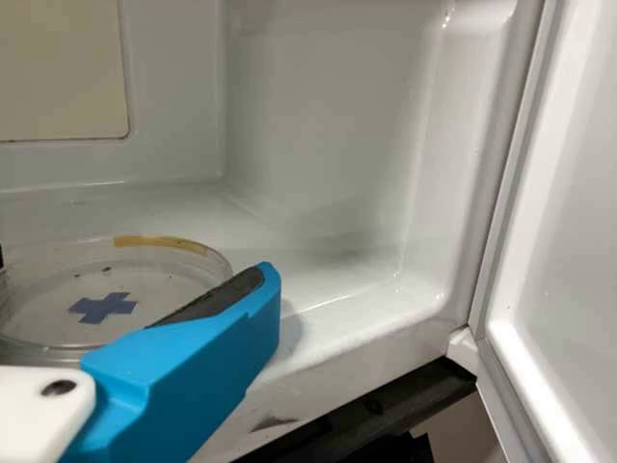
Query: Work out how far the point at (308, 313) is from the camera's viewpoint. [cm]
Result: Roughly 20.2 cm from the viewpoint.
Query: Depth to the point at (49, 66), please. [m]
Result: Maybe 0.299 m.
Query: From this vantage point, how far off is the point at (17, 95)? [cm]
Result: It's roughly 29.6 cm from the lens.
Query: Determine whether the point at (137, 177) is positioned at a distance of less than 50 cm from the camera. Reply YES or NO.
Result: YES.
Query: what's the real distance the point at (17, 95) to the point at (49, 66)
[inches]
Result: Straight line: 1.1 in.
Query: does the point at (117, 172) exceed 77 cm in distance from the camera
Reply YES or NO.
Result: NO.
